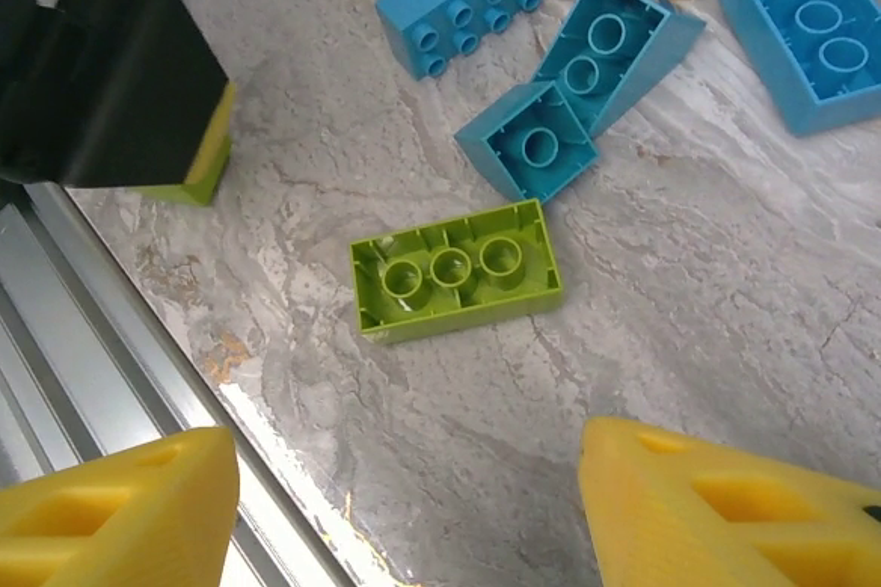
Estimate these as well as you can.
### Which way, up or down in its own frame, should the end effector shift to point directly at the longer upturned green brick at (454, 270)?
Down

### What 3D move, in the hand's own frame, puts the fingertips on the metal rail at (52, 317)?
14.3 cm left; 6.3 cm down; 13.1 cm forward

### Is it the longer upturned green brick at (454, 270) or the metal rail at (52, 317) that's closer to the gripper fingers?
The longer upturned green brick

